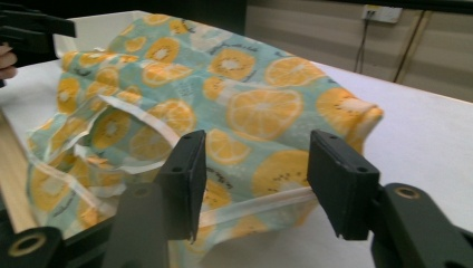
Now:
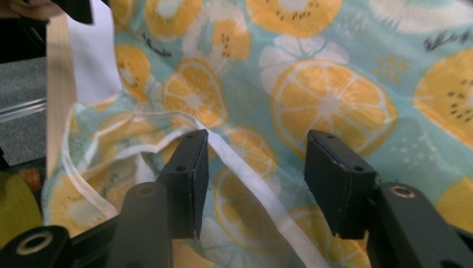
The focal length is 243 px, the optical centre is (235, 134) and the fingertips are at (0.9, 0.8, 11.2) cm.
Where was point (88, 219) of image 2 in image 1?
[57, 189]
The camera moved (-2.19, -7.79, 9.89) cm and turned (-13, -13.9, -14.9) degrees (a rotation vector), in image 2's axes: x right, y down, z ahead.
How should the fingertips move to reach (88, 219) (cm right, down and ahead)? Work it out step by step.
Same point in image 1: (57, 189)
Lens distortion: small
With the camera's turn undone = (57, 189) rotated by (13, 13.9, 14.9) degrees = (135, 96)
Disparity in y = 96 - 219 = -123 px
Pixels from centre = 96 - 134 = -38 px
Depth = (focal length · move down - pixels from centre · move ahead) / disparity = (243 · (-7.79) - (-38) · 9.89) / (-123) = (-1892.97 - (-375.82)) / (-123) = -1517.15 / (-123) = 12.3 cm
Right of the camera = (x - centre x) · depth / focal length = (88 - 235) · 12.3 / 243 = -7.4 cm
Down from the camera = (y - centre y) · depth / focal length = (219 - 134) · 12.3 / 243 = 4.3 cm
Offset = (right, down, depth) - fingertips = (-7.4, 4.3, 12.3) - (0.9, 0.8, 11.2) = (-8.3, 3.5, 1.1) cm
Between the fingers? no
